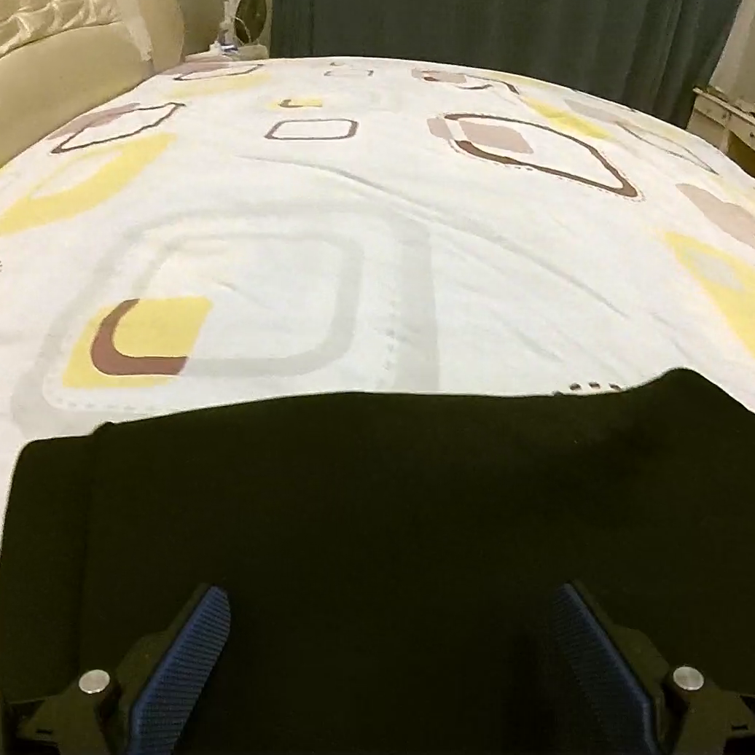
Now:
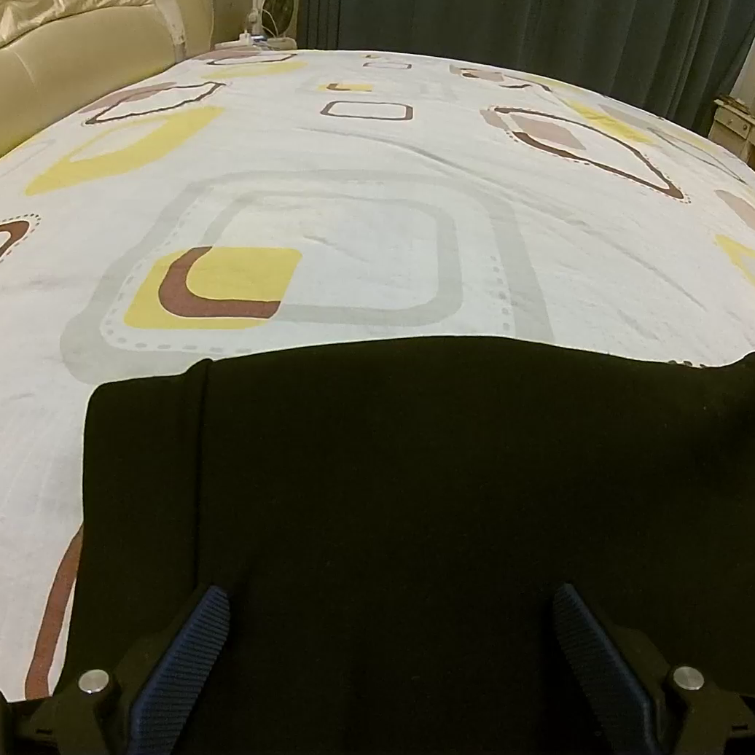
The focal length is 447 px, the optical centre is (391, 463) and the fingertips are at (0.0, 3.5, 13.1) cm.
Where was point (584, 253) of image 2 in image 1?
[495, 272]
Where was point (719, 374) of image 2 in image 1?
[611, 401]
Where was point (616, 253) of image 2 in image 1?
[534, 267]
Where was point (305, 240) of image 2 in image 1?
[218, 288]
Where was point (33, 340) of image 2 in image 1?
out of view
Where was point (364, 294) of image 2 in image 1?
[260, 343]
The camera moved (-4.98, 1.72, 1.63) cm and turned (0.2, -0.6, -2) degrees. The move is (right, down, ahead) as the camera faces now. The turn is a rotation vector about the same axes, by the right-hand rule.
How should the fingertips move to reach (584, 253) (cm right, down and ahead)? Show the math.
In image 1: (495, 272)
Lens distortion: too large to triangulate
Depth ≈ 24.4 cm
Right of the camera ≈ 12.3 cm
Down from the camera ≈ -13.4 cm
From the fingertips = (right, down, depth) − fingertips = (12.3, -13.4, 24.4) − (0.0, 3.5, 13.1) = (12.3, -16.9, 11.3) cm
Between the fingers? no
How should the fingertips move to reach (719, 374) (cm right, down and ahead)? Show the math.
In image 1: (611, 401)
Lens distortion: too large to triangulate
Depth ≈ 16.0 cm
Right of the camera ≈ 15.0 cm
Down from the camera ≈ -4.0 cm
From the fingertips = (right, down, depth) − fingertips = (15.0, -4.0, 16.0) − (0.0, 3.5, 13.1) = (15.0, -7.5, 2.9) cm
Between the fingers? no
